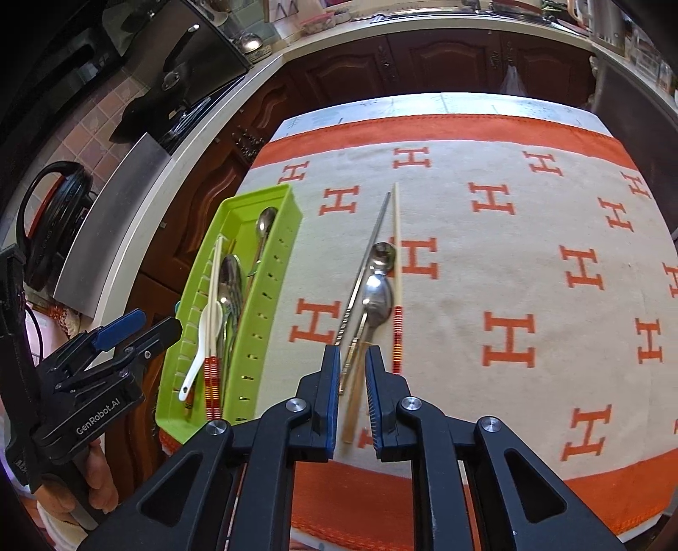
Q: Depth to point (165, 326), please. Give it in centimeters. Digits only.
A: 14.6
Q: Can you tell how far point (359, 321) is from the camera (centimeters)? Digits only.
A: 22.8
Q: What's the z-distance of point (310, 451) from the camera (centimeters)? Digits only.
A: 6.9
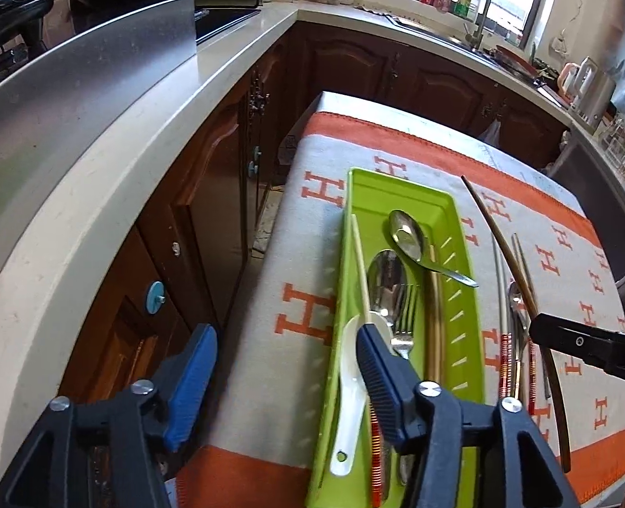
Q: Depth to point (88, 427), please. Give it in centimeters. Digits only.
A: 5.5
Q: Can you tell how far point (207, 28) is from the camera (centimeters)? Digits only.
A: 39.0
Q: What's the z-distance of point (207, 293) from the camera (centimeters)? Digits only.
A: 51.5
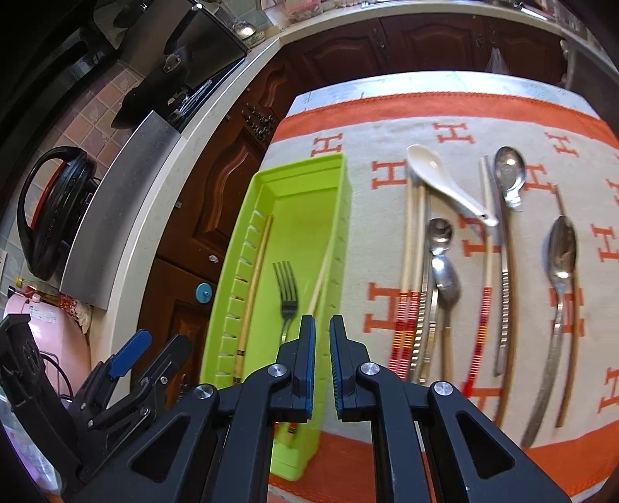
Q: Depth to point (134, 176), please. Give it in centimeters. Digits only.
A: 28.7
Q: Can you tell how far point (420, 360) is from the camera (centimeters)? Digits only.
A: 16.7
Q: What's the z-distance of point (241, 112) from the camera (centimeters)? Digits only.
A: 46.1
